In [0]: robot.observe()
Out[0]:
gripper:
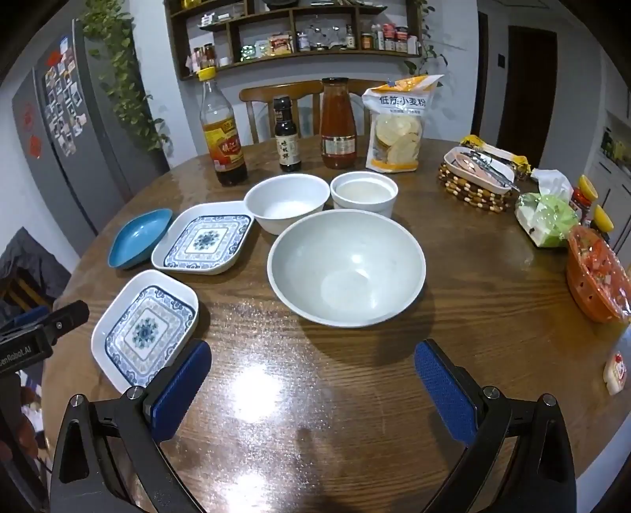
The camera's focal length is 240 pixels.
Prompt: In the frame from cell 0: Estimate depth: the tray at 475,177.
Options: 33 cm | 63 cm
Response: 33 cm

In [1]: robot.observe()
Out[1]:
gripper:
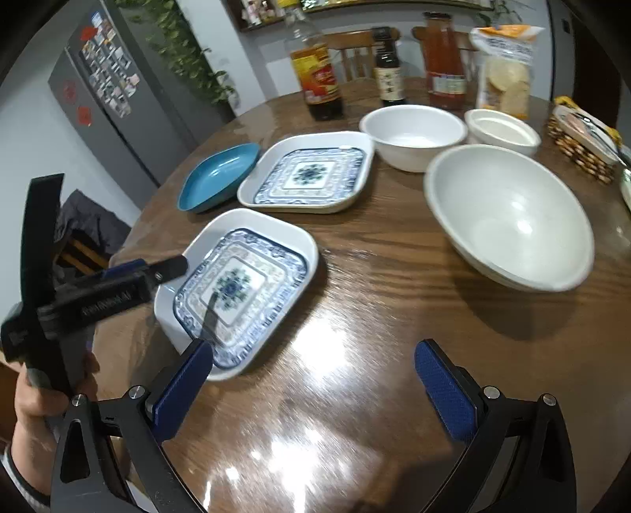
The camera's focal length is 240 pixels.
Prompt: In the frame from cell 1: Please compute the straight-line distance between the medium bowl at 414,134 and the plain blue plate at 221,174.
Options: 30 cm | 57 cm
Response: 30 cm

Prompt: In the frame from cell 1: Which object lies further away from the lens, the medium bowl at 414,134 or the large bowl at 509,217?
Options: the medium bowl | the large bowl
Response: the medium bowl

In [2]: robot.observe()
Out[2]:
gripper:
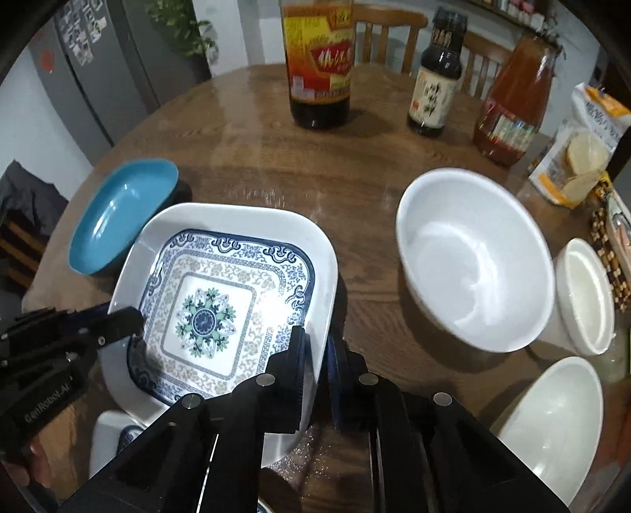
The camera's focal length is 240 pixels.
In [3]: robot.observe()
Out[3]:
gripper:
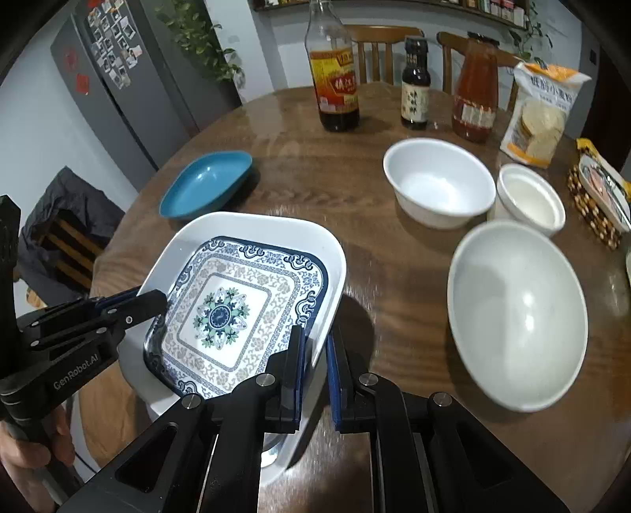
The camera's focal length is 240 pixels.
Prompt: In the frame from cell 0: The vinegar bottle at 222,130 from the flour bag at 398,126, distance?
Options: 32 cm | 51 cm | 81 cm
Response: 32 cm

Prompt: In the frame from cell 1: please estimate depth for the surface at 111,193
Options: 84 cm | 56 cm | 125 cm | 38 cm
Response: 125 cm

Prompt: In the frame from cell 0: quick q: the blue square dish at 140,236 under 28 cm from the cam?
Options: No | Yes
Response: No

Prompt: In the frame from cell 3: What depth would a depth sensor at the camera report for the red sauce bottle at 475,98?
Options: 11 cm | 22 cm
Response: 22 cm

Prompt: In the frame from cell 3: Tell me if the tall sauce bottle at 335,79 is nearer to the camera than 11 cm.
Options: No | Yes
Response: No

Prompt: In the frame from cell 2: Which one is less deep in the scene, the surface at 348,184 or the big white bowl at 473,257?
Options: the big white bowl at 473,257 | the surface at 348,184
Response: the big white bowl at 473,257

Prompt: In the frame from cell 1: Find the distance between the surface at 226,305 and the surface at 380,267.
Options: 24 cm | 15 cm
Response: 15 cm

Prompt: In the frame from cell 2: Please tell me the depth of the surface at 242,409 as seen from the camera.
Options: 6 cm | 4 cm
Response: 6 cm

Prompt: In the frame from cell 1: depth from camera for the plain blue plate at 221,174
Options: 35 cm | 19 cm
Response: 35 cm

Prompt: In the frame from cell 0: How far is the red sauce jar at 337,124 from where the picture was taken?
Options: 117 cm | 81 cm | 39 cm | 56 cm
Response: 39 cm

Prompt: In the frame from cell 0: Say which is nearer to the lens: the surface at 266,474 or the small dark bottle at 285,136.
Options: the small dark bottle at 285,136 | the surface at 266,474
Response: the surface at 266,474

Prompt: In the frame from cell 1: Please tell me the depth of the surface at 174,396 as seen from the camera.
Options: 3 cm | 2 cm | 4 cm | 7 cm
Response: 7 cm

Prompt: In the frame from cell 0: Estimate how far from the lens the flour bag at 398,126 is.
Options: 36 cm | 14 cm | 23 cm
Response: 36 cm

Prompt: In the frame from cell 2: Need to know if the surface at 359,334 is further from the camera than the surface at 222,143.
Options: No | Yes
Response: No

